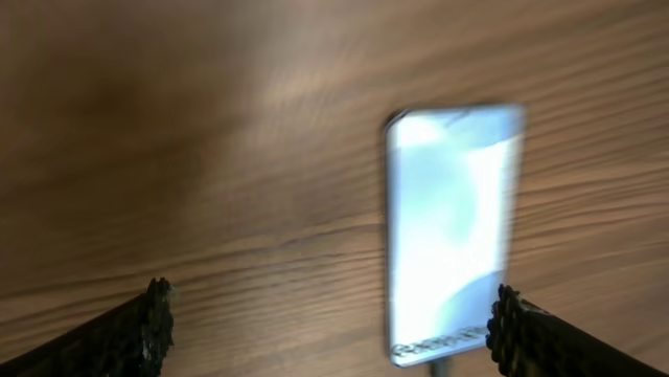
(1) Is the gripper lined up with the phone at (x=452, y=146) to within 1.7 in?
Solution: no
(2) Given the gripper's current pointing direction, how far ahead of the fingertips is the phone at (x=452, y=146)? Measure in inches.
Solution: 4.0 in
